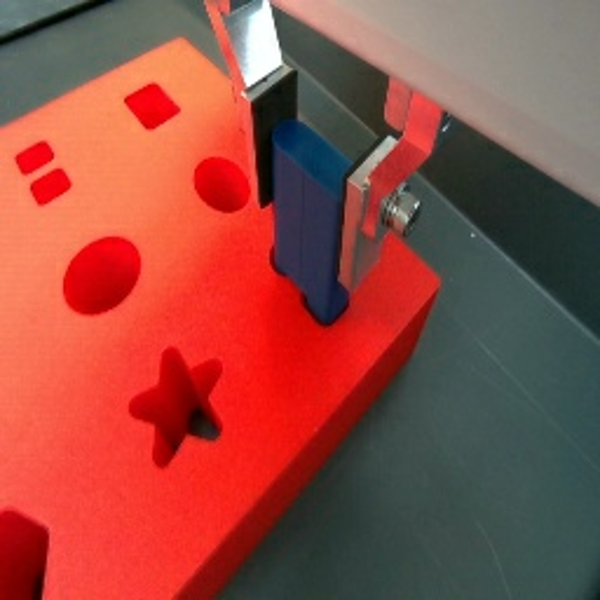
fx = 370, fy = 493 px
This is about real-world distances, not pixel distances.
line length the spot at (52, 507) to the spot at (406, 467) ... 15.1 cm
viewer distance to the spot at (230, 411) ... 14.2 cm
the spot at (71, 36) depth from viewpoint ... 36.6 cm
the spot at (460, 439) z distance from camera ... 18.7 cm
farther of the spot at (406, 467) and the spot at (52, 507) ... the spot at (406, 467)
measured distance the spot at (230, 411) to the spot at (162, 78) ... 18.2 cm
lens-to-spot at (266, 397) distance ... 14.5 cm
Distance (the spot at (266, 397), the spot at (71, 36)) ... 38.3 cm
